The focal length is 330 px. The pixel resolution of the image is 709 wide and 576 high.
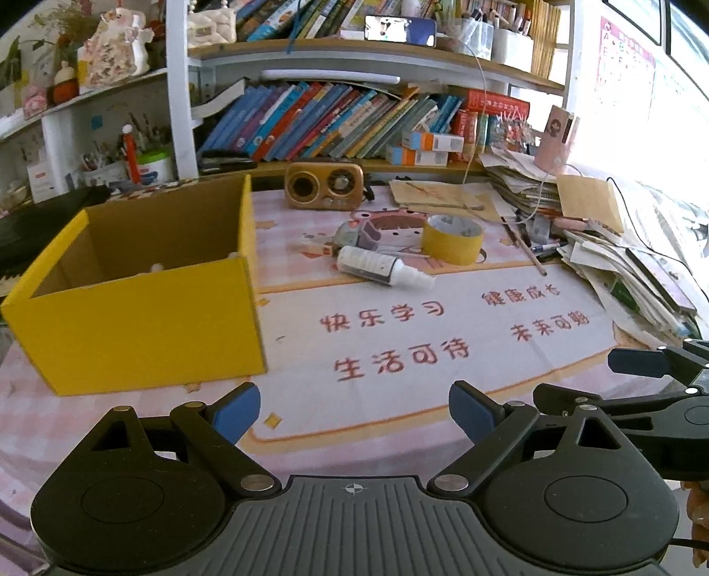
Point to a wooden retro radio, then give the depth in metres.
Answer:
(324,186), 0.536 metres

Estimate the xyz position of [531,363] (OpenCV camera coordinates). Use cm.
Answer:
(17.8, 5.8, 30.0)

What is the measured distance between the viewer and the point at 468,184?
70.4 cm

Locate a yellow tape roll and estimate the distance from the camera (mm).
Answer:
(451, 239), 424 mm

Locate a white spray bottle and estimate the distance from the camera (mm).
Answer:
(381, 267), 375 mm

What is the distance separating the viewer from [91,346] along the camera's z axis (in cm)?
20.4

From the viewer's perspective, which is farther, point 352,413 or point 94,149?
point 94,149

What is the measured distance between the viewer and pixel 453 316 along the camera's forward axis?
1.158 feet

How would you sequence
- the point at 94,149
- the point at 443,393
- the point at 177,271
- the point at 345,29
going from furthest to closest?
1. the point at 94,149
2. the point at 345,29
3. the point at 443,393
4. the point at 177,271

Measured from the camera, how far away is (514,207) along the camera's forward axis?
0.63m

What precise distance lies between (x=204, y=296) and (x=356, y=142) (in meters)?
0.64

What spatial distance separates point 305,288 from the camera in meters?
0.38

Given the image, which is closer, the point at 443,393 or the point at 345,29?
the point at 443,393

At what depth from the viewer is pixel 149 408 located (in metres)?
0.24

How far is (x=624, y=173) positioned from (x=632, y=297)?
46.65 inches

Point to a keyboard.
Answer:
(26, 230)

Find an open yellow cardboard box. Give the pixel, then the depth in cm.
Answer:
(146, 311), 20.4 cm

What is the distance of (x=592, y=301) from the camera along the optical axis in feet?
1.27

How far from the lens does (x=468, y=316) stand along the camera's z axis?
354 millimetres

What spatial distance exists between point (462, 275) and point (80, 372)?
448mm

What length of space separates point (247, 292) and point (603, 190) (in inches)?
28.90

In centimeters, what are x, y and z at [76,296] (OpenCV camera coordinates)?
(-20.2, -0.7, 17.6)
